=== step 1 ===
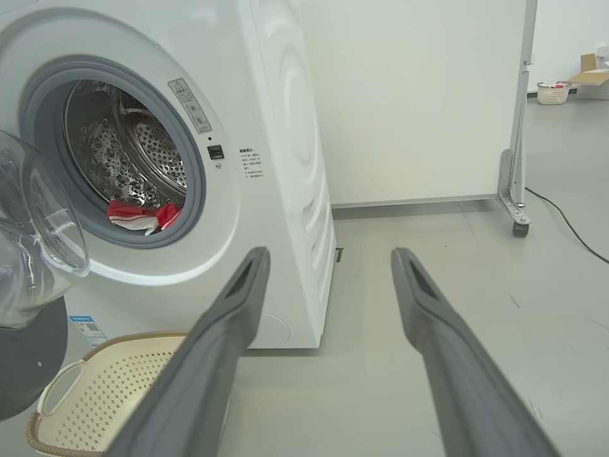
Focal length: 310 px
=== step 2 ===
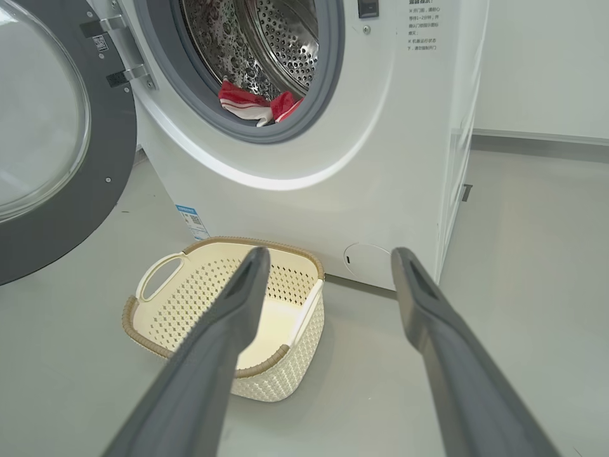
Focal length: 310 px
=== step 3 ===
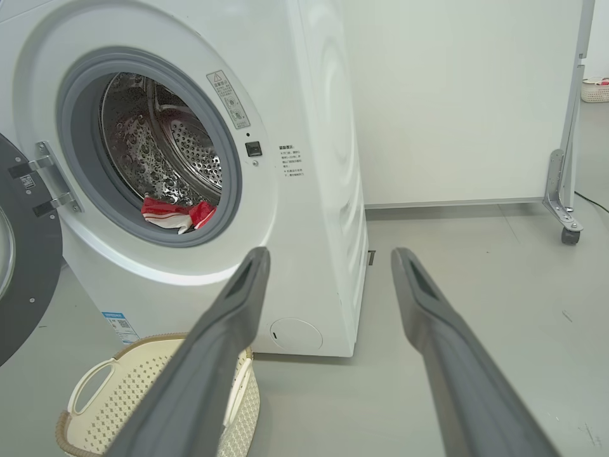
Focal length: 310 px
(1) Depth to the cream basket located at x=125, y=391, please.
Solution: approximately 21.9 in
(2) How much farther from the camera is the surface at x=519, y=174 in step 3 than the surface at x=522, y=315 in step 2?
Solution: 15.6 in
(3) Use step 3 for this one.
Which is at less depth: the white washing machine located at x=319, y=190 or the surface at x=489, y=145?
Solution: the white washing machine located at x=319, y=190
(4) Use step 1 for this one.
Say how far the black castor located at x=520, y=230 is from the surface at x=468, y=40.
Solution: approximately 21.0 in
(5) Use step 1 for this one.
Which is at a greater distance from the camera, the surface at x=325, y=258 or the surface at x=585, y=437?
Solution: the surface at x=325, y=258
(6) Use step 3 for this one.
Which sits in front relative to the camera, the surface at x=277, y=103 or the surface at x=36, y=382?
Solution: the surface at x=277, y=103
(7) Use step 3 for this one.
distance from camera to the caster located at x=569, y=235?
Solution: approximately 30.7 in
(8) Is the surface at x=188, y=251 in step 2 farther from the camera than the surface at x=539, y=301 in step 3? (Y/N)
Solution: N
